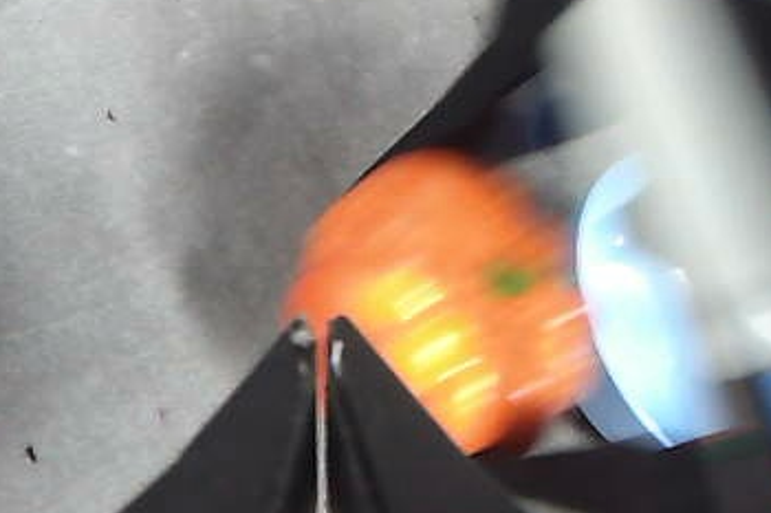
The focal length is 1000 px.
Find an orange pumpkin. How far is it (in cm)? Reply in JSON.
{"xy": [435, 252], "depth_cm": 21.7}
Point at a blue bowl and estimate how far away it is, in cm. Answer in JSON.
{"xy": [642, 415], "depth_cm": 34.4}
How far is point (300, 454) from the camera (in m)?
0.100
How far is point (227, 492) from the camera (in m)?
0.082
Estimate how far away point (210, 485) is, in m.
0.084
